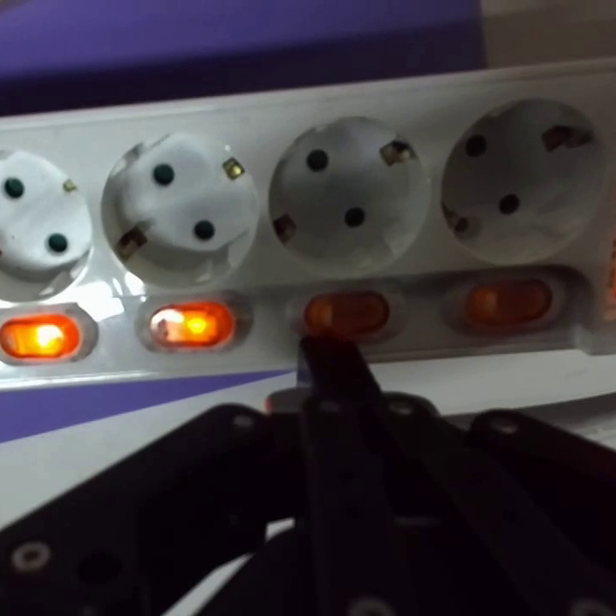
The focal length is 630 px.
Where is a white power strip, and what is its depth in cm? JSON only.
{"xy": [608, 114], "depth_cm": 14.6}
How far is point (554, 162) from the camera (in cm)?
16.2
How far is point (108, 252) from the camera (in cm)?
16.2
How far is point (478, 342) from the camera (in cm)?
17.0
